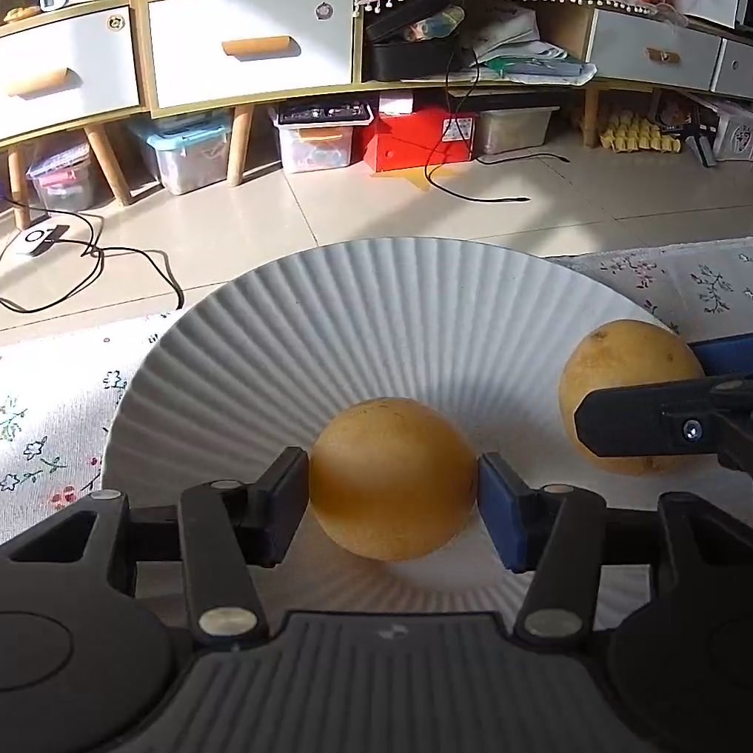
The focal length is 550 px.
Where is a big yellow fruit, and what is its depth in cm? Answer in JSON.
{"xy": [394, 477], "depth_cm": 13.4}
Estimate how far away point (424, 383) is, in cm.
20.9
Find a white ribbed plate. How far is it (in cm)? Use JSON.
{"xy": [472, 331], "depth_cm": 21.8}
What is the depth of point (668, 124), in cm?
136.2
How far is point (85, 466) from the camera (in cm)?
17.4
